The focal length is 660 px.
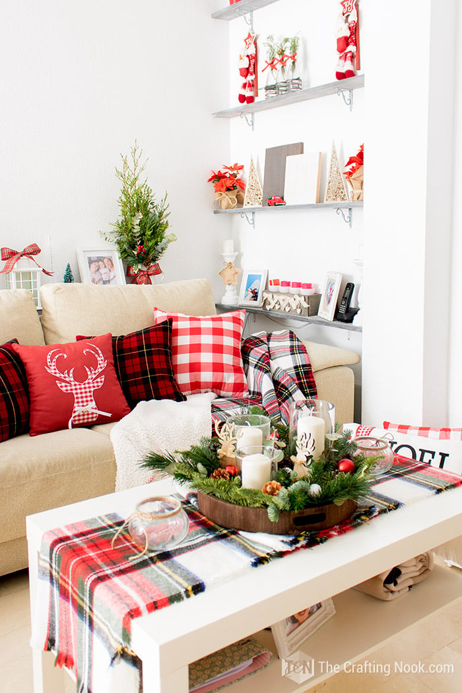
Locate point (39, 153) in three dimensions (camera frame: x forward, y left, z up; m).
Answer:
(3.19, 0.92, 0.93)

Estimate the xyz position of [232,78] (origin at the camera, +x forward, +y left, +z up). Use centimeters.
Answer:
(382, -1, 154)

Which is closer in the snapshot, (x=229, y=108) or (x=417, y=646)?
(x=417, y=646)

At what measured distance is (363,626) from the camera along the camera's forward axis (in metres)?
1.41

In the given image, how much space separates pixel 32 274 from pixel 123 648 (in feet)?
7.78

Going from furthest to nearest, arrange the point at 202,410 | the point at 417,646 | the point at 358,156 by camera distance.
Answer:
the point at 358,156 > the point at 202,410 > the point at 417,646

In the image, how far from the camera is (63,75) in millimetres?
3225

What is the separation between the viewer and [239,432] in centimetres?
143

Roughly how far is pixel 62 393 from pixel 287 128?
6.44ft

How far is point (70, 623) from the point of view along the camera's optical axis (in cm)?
125

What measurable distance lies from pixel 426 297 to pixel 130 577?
1.75 meters

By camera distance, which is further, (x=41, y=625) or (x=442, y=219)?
(x=442, y=219)

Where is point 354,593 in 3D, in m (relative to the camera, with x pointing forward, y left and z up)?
(1.55, -0.29, -0.58)

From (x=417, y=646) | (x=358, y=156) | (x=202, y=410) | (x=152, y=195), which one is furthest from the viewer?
(x=152, y=195)

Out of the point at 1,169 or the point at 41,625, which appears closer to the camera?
the point at 41,625

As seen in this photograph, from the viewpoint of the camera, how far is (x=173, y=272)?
12.3ft

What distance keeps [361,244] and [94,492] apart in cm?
175

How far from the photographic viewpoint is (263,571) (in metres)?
1.22

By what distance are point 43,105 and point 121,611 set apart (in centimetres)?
273

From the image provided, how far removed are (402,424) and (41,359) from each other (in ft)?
4.57

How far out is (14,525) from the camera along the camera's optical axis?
6.54 feet

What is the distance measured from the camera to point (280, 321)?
3.71 meters

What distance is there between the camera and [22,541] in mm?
2041
